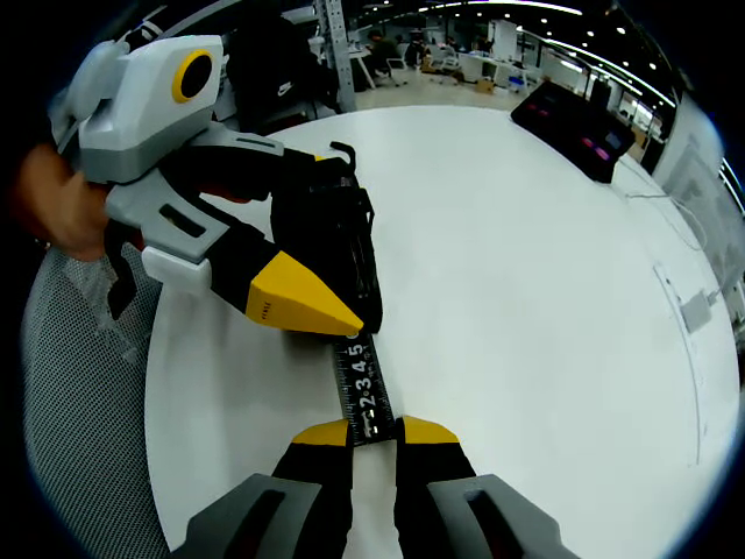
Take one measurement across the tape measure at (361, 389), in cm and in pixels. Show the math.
True span ~ 2.1 cm
Edges: (340, 395), (383, 383)
Apparent span = sqrt((383 - 340)**2 + (395 - 383)**2) = 45 px
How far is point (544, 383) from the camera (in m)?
0.122
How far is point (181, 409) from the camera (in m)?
0.130
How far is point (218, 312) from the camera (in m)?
0.170
